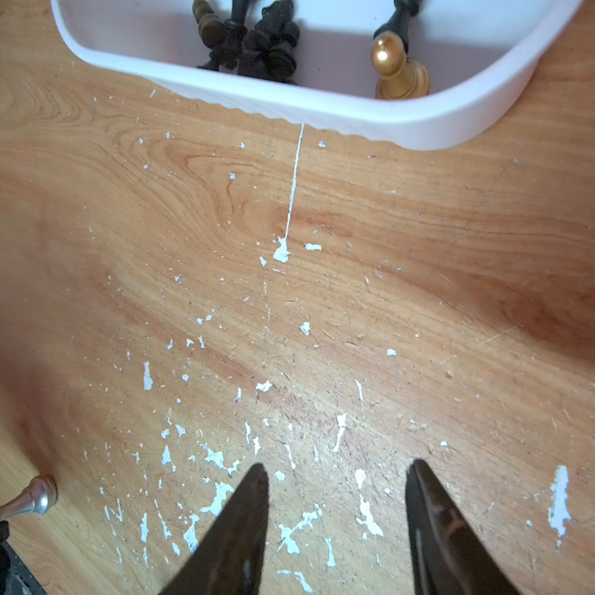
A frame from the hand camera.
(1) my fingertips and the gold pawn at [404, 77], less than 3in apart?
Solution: Nope.
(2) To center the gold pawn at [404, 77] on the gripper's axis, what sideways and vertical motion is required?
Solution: 1.1in right, 3.9in up.
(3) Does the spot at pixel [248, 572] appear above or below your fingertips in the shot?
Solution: Below.
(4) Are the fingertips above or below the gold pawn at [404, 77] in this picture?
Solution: Below.
